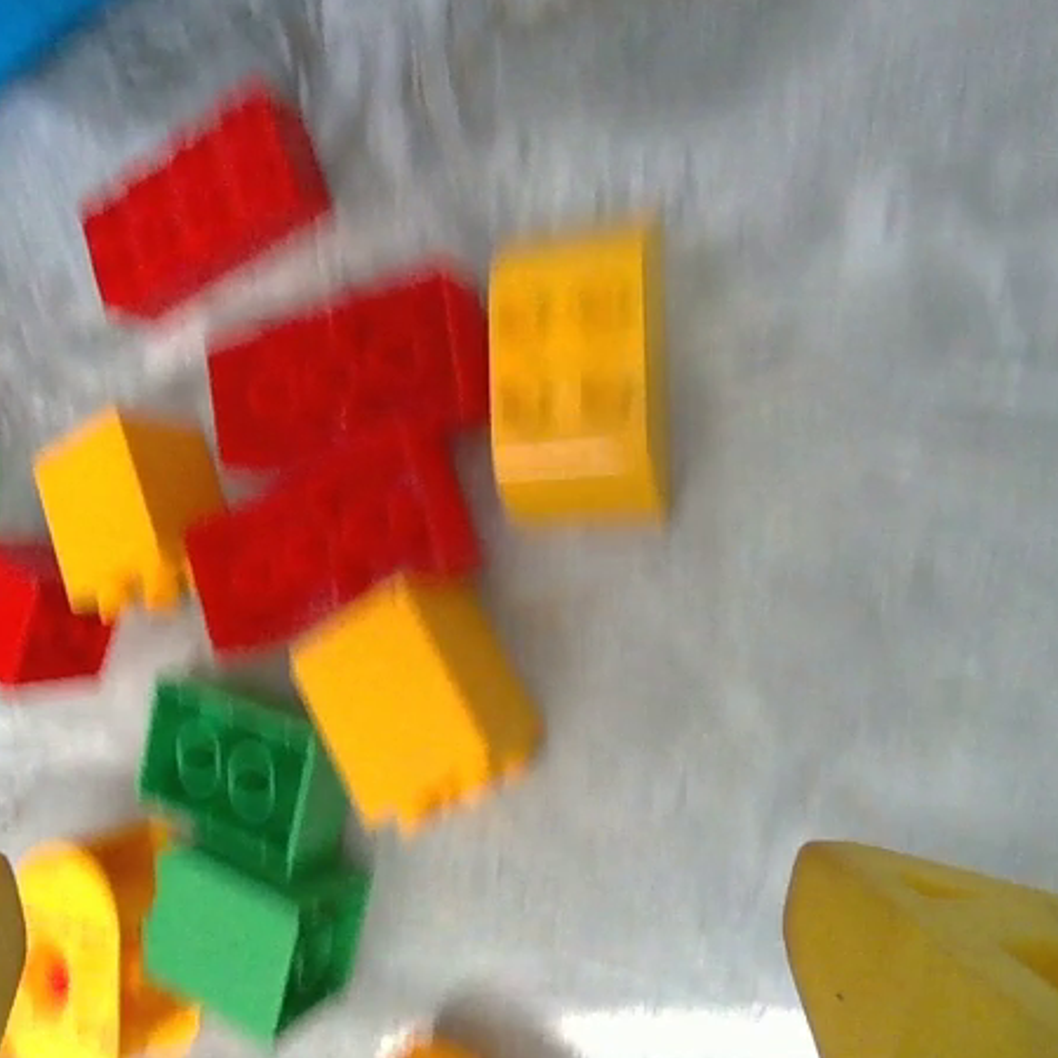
(1) If the image were flipped vertically, which would be further left, the red lego at pixel [238, 182] or the yellow brick at pixel [577, 304]?
A. the yellow brick
B. the red lego
Solution: B
(2) From the camera's view, which of right or left makes the statement 'the yellow brick at pixel [577, 304] lies to the ___ of the red lego at pixel [238, 182]' true?
A. right
B. left
Solution: A
